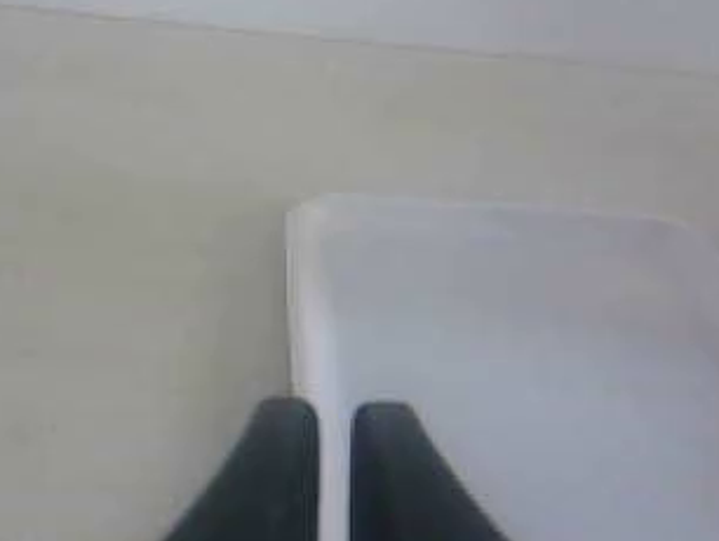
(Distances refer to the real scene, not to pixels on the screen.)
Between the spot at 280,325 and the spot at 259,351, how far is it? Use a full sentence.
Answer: The spot at 280,325 lies at a distance from the spot at 259,351 of about 0.018 m.
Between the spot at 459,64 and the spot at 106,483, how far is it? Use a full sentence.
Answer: The spot at 459,64 lies at a distance from the spot at 106,483 of about 0.385 m.
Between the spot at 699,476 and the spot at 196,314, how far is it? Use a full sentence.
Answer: The spot at 699,476 lies at a distance from the spot at 196,314 of about 0.193 m.
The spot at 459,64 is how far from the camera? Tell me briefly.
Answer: The depth of the spot at 459,64 is 0.677 m.
